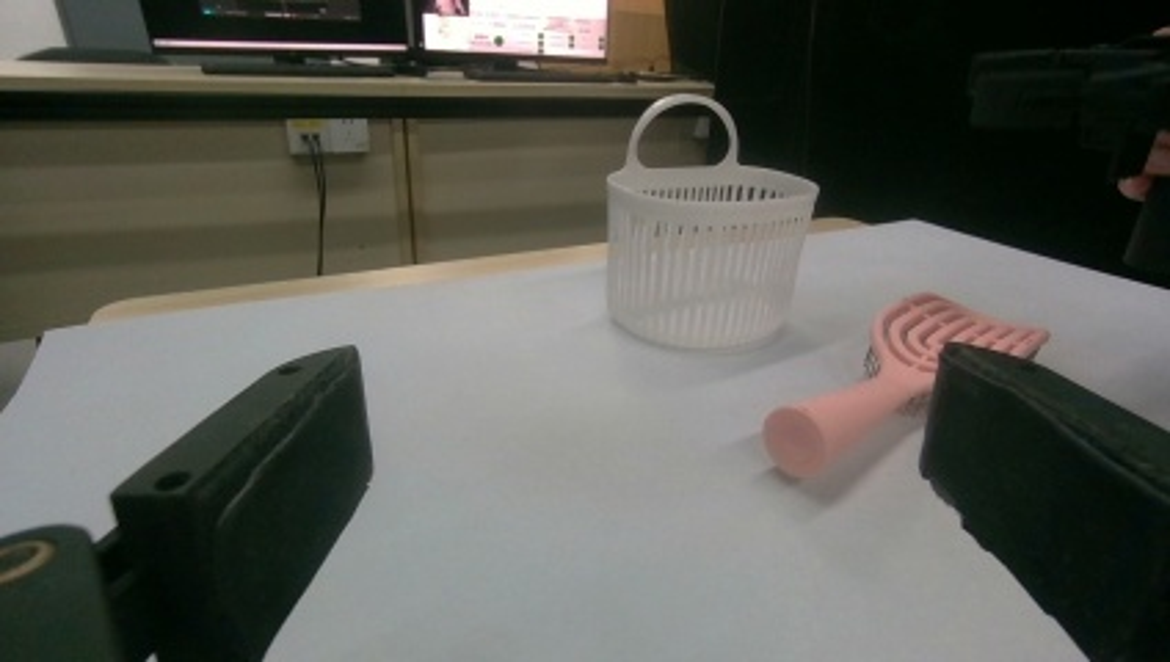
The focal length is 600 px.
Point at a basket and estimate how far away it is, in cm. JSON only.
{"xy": [707, 224], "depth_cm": 32.6}
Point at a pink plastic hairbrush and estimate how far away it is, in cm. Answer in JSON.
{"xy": [815, 428], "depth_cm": 23.9}
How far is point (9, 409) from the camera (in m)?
0.283
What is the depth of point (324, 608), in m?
0.193
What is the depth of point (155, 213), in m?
1.233
